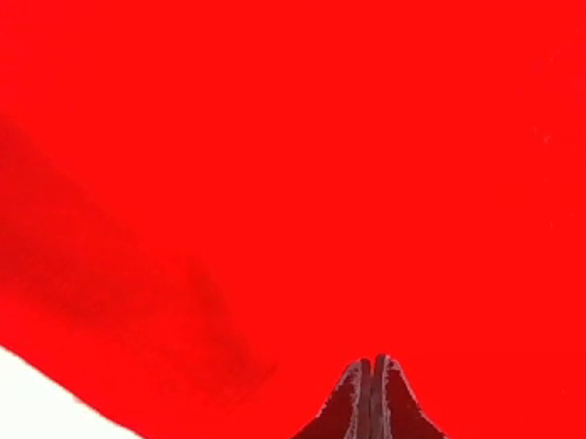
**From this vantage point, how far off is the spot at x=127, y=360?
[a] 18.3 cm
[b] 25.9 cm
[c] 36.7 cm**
a

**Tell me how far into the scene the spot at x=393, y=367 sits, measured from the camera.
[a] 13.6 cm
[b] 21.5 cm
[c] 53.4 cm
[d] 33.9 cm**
a

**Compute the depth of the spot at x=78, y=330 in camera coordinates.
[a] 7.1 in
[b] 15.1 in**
a

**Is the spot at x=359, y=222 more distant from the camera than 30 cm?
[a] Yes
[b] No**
b

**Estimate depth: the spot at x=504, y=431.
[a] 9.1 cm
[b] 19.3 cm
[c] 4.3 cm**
b

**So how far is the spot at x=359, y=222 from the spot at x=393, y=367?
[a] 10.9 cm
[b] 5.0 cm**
b

